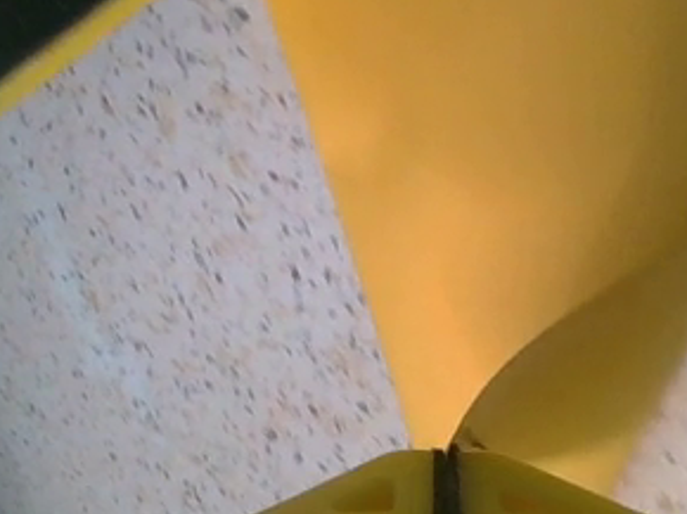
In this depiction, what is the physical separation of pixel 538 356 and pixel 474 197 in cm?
2.4

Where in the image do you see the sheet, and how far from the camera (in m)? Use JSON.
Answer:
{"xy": [600, 8], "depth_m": 0.103}

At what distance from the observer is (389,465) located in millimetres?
89

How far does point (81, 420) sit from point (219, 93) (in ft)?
0.50

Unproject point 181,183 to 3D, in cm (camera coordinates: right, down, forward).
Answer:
(-3.2, -1.5, 18.9)

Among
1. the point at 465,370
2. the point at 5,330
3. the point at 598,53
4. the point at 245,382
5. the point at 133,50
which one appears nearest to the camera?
the point at 598,53

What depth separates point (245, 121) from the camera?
0.16 metres

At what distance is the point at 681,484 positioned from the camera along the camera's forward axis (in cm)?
12.9

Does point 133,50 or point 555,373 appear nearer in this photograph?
point 555,373

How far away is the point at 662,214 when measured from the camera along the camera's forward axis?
0.362ft

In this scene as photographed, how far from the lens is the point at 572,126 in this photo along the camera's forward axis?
4.47 inches

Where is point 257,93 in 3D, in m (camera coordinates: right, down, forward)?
(-0.014, -0.028, 0.158)

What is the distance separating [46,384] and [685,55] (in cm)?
24.1

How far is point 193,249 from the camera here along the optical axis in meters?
0.20

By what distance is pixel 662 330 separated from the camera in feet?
0.39

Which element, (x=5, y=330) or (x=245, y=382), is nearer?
(x=245, y=382)

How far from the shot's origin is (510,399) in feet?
0.43

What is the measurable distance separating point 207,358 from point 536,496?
0.14 m
